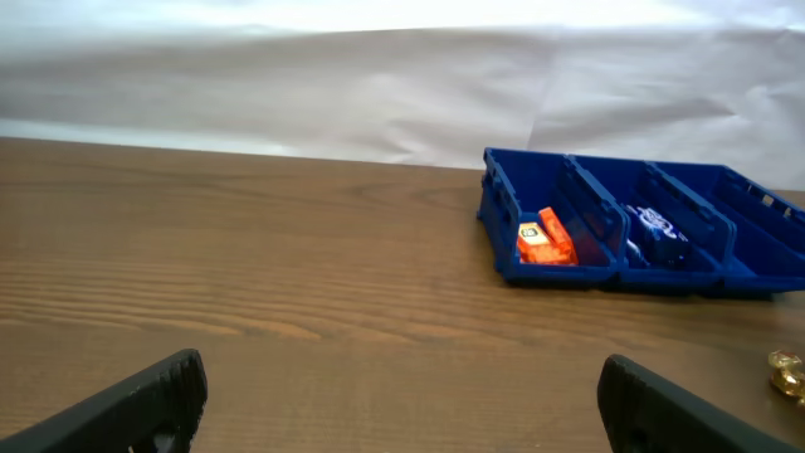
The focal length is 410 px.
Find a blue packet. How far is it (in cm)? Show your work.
Pixel: (658, 238)
Edge pixels: (640, 250), (666, 220)
Size in the image = sqrt((666 - 640)**2 + (250 - 220)**2) = 40 px
Actual size ~ 4.1 cm
Depth = focal length * actual size / size in the image = 410 * 4.1 / 40 = 42.0 cm
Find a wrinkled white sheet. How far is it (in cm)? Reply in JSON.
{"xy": [415, 81], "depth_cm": 55.7}
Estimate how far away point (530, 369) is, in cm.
31.1
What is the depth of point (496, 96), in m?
0.565
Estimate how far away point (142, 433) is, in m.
0.081
